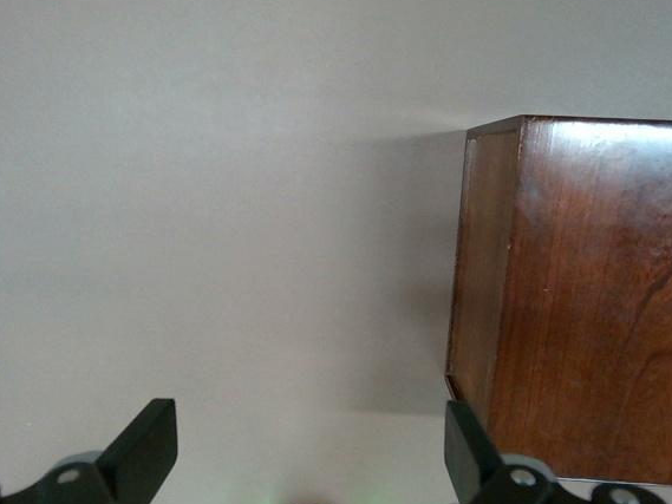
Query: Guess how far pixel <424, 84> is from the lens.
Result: Looks like 58 cm.
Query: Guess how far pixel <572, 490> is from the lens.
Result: Looks like 61 cm.
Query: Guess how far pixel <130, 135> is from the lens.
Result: Looks like 62 cm.
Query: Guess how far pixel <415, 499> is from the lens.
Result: Looks like 70 cm.
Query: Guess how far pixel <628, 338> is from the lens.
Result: Looks like 41 cm.
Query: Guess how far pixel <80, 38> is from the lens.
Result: Looks like 59 cm.
